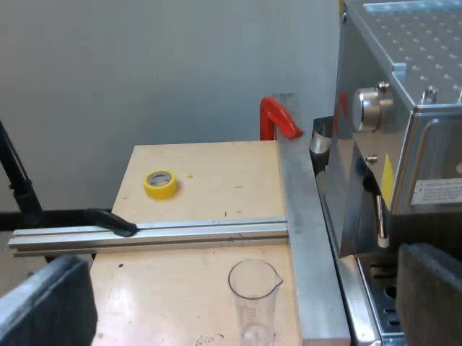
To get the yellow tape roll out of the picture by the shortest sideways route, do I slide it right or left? left
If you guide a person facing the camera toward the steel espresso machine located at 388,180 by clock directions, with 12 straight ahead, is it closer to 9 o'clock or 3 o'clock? 9 o'clock
